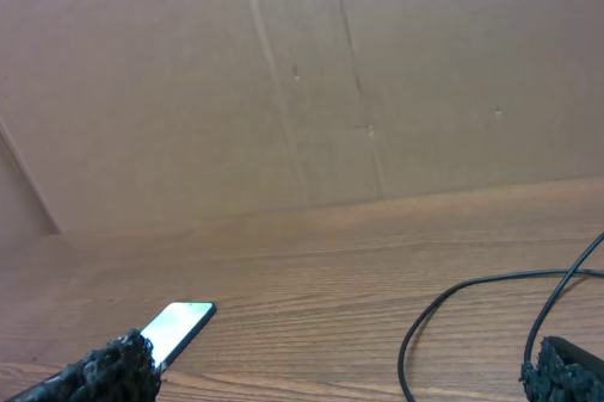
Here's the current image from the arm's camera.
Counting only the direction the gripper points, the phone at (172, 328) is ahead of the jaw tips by 27.7 centimetres.
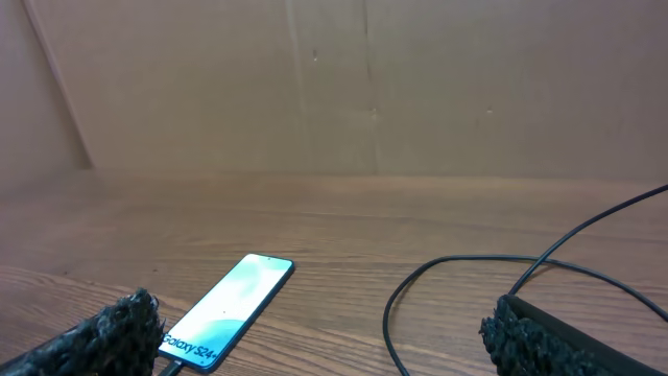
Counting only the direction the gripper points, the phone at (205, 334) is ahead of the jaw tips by 16.9 centimetres.
